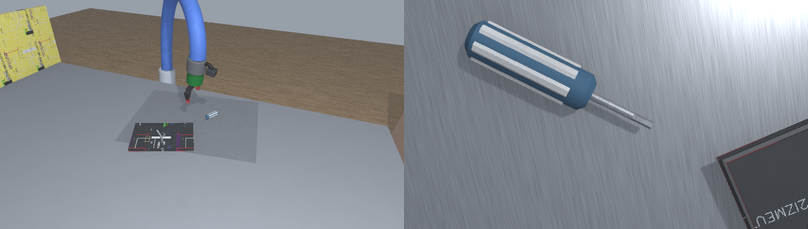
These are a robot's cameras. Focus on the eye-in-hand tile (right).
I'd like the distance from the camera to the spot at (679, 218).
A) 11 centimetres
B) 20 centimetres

B

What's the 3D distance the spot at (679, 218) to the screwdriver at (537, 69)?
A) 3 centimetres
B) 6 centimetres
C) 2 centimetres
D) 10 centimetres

D

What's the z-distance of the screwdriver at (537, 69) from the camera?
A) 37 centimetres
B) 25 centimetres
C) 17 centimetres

C

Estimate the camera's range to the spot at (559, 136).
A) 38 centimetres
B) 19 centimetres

B

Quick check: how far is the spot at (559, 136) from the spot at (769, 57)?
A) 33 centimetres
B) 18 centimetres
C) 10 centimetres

C

